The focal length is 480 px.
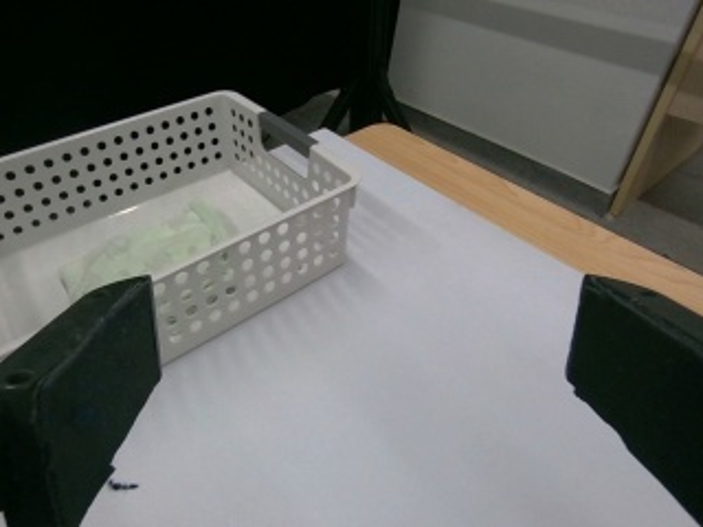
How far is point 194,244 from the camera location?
38.0cm

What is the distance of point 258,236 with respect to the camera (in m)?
0.301

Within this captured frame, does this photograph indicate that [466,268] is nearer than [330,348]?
No

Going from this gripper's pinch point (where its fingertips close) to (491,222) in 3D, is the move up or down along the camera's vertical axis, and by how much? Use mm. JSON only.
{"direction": "up", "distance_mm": 43}

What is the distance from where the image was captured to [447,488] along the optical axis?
0.862ft

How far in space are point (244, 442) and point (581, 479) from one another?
18.9cm

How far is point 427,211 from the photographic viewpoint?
1.460 ft

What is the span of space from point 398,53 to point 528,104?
0.515 metres

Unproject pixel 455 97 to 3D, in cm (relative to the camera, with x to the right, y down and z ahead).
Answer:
(34.5, -55.3, 161.1)

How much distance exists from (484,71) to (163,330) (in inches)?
57.07

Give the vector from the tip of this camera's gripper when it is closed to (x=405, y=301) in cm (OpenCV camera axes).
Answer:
(3.8, 2.3, 25.0)

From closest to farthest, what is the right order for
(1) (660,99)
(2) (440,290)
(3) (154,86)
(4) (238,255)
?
(4) (238,255) → (2) (440,290) → (3) (154,86) → (1) (660,99)

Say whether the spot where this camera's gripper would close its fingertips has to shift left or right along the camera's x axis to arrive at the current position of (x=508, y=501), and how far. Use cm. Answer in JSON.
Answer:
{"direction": "right", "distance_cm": 8.1}

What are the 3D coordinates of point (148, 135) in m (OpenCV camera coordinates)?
(-0.185, -0.117, 0.422)

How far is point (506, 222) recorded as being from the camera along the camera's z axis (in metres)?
0.468

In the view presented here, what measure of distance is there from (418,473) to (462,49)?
1498 millimetres

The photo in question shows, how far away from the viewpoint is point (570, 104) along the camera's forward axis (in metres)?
1.350

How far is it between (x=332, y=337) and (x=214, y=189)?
219mm

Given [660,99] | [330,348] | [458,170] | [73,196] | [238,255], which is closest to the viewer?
[238,255]

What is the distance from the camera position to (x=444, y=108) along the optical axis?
1.669 m

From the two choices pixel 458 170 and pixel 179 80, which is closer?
pixel 458 170

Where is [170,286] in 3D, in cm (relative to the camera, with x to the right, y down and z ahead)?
(-10.8, 1.4, 27.8)

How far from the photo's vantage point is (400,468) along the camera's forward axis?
27.0 cm

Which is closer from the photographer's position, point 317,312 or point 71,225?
point 317,312

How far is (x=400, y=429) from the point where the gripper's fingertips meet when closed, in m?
0.200

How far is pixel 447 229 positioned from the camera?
42.7cm

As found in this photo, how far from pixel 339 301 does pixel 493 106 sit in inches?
53.37
